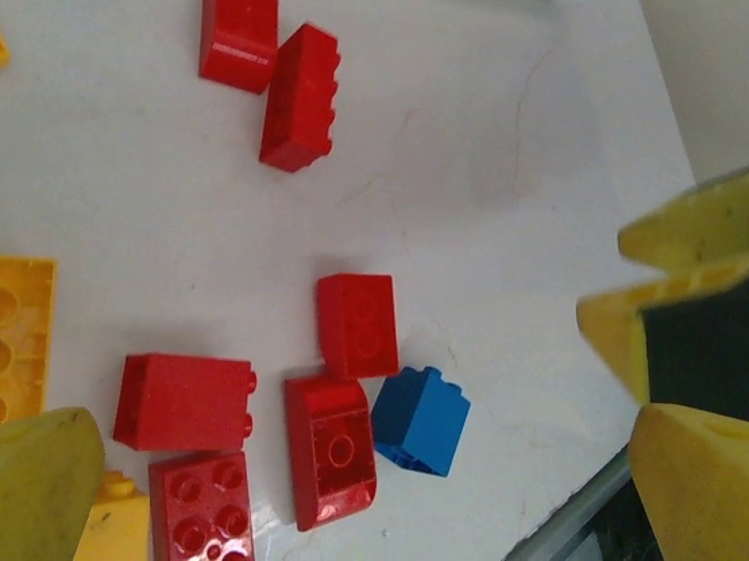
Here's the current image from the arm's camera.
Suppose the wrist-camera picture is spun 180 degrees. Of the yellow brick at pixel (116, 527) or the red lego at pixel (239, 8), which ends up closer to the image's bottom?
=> The red lego.
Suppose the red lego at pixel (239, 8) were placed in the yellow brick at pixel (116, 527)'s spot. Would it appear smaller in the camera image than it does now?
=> No.
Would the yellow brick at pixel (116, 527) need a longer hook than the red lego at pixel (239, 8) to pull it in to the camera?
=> No.
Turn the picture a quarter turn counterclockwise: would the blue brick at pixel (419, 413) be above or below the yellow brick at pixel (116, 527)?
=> Above.
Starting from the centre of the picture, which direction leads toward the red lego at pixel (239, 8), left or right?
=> Left.
